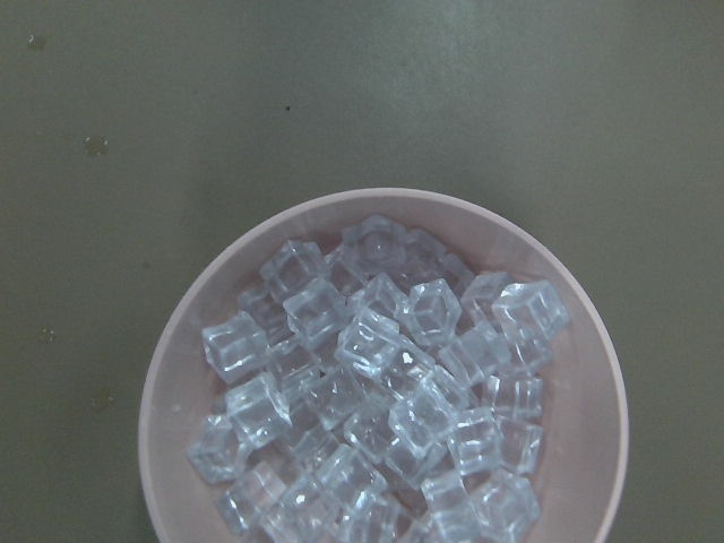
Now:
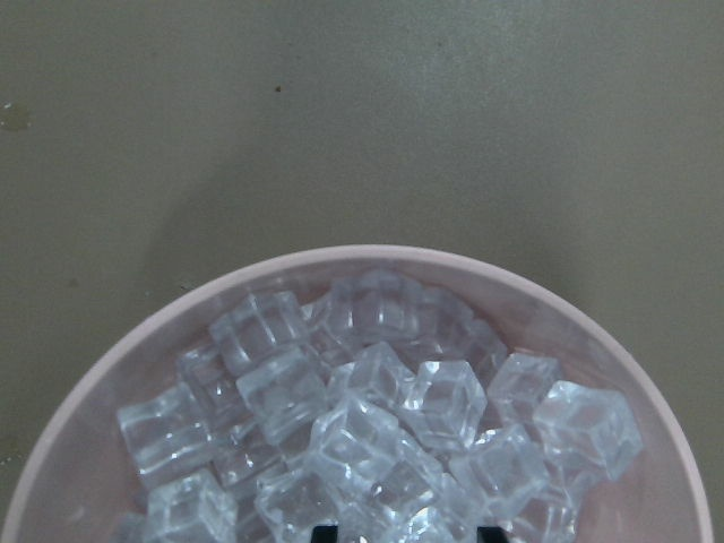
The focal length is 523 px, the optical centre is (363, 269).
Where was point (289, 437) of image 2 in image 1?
[321, 345]
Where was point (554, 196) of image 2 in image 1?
[502, 168]
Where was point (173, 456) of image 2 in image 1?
[243, 360]
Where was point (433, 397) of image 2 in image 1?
[422, 308]
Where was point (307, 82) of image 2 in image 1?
[308, 101]
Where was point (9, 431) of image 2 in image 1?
[103, 385]
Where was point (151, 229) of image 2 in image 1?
[201, 220]
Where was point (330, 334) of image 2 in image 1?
[345, 266]
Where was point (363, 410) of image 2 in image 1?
[374, 318]
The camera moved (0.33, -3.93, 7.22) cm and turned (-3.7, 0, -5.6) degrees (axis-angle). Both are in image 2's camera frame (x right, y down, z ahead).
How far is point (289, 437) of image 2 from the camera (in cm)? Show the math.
Same point in image 1: (321, 345)
Lens distortion: small
With the camera's turn undone = (321, 345) rotated by (3.7, 0, 5.6) degrees = (316, 306)
Parallax in y = 306 − 437 = -131 px
Pixels from centre = 306 − 269 = 37 px
Depth = (focal length × move down − pixels from centre × move ahead) / parallax = (523 × (-3.93) − 37 × 7.22) / (-131) = (-2055.39 − 267.14) / (-131) = -2322.53 / (-131) = 17.7 cm
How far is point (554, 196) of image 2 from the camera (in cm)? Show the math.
Same point in image 1: (502, 168)
Lens distortion: small
With the camera's turn undone = (502, 168) rotated by (3.7, 0, 5.6) degrees = (515, 147)
Parallax in y = 147 − 196 = -49 px
Pixels from centre = 147 − 269 = -122 px
Depth = (focal length × move down − pixels from centre × move ahead) / parallax = (523 × (-3.93) − (-122) × 7.22) / (-49) = (-2055.39 − (-880.84)) / (-49) = -1174.55 / (-49) = 24.0 cm
